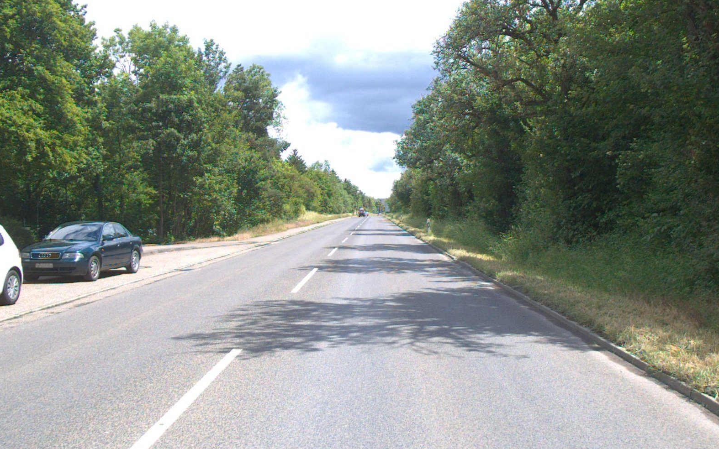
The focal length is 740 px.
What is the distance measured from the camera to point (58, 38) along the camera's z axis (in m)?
33.9

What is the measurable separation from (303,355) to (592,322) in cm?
402

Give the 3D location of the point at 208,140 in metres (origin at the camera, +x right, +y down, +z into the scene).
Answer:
(-8.57, -4.59, 42.37)

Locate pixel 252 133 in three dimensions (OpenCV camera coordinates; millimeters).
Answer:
(-7989, -6523, 55460)

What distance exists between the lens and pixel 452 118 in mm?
32229

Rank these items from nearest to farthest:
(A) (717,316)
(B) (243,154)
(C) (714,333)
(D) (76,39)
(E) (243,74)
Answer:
(C) (714,333)
(A) (717,316)
(D) (76,39)
(B) (243,154)
(E) (243,74)

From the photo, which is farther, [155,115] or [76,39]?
[155,115]

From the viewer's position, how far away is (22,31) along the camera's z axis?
111 feet

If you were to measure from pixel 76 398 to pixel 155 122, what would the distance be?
3719 cm

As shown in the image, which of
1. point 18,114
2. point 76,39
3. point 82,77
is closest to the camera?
point 18,114

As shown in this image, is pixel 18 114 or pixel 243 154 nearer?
pixel 18 114

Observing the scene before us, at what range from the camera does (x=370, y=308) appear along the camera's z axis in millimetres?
11631

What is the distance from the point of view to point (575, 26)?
479 inches

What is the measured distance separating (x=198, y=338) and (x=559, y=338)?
4.43 m

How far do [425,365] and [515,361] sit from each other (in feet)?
3.49

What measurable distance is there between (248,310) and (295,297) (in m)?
1.66

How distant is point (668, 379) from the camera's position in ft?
22.2

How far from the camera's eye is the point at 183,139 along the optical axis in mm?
41717

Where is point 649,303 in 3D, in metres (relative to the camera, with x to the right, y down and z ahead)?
(4.99, 1.29, 12.52)

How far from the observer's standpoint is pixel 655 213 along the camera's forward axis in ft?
60.3

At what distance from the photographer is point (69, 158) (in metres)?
33.8

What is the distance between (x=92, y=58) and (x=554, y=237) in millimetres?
27493
